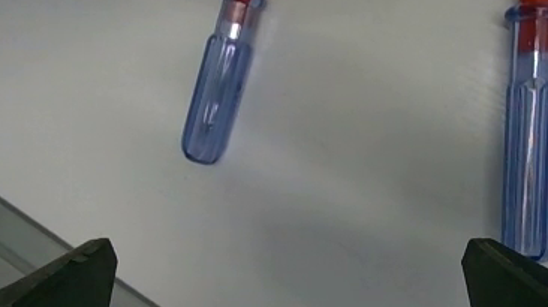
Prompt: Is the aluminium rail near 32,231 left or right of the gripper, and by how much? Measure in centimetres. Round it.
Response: 14 cm to the left.

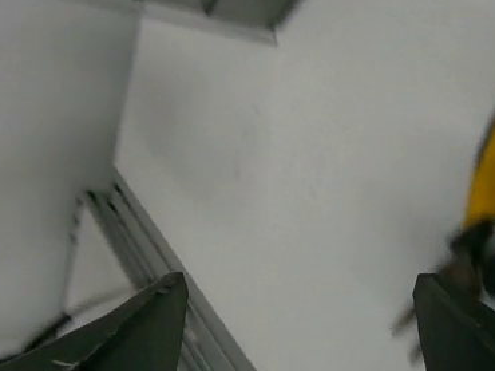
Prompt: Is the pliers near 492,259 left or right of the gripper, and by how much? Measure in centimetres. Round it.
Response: 8 cm to the right.

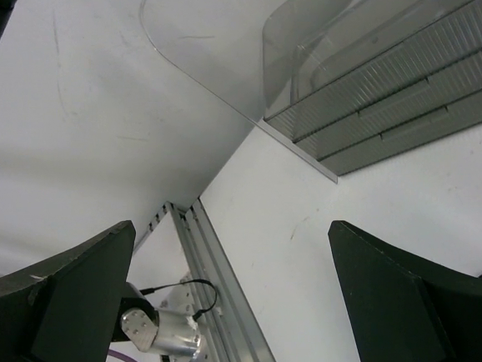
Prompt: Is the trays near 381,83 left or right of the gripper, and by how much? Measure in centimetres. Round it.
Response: 14 cm to the right.

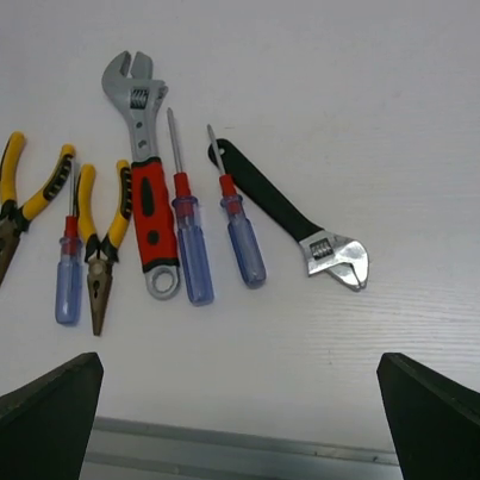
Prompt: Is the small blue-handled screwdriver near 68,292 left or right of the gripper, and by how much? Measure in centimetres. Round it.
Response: 16 cm to the left.

